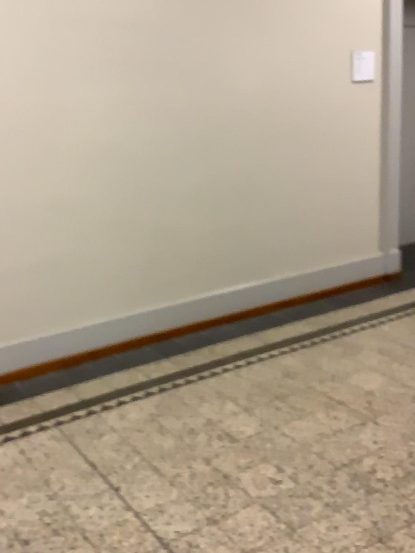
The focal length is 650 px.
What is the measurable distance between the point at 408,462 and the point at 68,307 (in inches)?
80.9

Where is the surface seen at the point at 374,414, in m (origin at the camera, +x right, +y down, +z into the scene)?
(0.78, 0.64, 3.10)

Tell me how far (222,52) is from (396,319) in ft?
6.73

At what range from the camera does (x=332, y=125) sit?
4.69m

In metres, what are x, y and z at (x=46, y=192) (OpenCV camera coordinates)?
(-0.90, -0.47, 3.60)

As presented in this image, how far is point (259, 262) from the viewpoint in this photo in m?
4.57

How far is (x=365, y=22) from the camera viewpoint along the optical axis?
4.67 m

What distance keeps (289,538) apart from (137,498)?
601mm

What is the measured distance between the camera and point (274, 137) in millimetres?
4419

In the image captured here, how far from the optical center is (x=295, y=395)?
131 inches

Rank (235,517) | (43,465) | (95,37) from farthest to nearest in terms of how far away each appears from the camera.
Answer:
(95,37)
(43,465)
(235,517)

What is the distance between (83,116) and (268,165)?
1389 mm

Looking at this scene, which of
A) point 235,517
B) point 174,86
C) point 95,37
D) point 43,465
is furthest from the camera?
point 174,86

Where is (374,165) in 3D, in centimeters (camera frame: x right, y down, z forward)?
(128, -85, 500)

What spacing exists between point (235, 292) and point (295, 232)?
2.17 feet

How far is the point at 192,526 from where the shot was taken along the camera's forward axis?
2.36 m

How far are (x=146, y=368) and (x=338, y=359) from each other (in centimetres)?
108

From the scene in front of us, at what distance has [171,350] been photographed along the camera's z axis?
13.1ft

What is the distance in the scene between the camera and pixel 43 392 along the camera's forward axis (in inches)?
137

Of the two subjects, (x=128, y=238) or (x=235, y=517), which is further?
(x=128, y=238)

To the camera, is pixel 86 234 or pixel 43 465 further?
pixel 86 234

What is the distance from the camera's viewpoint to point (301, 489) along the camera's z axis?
255 centimetres
